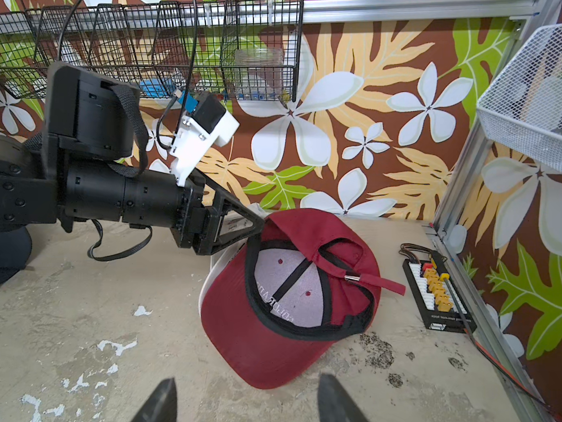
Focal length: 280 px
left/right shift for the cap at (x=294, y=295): Right by 8.0 cm.
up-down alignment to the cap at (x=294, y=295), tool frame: Down by 20.1 cm.
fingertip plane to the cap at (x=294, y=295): 31.1 cm.
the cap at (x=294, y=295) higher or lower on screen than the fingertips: Higher.
